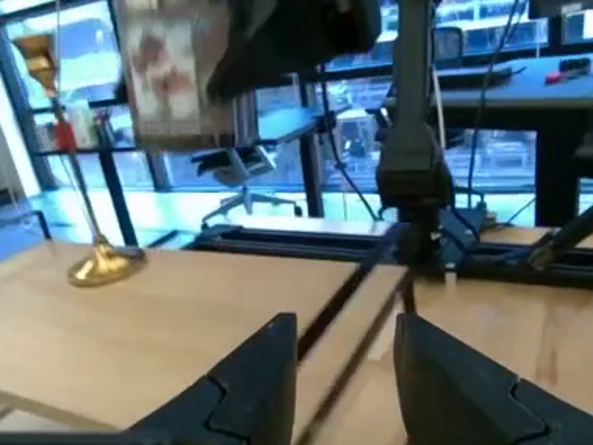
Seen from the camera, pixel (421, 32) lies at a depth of 580mm.
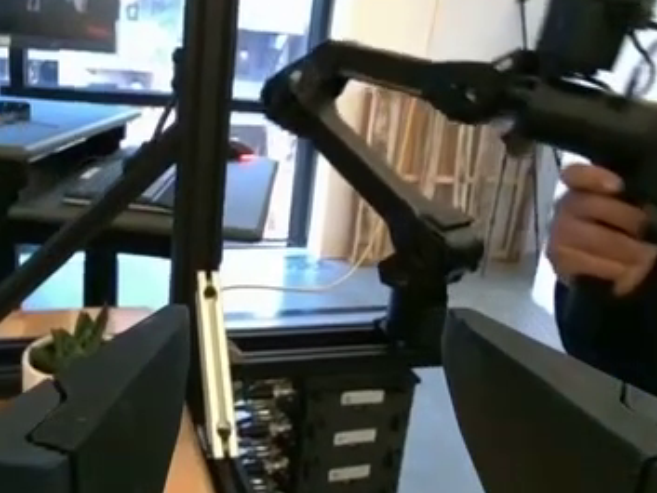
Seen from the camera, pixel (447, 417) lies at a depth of 2169mm.
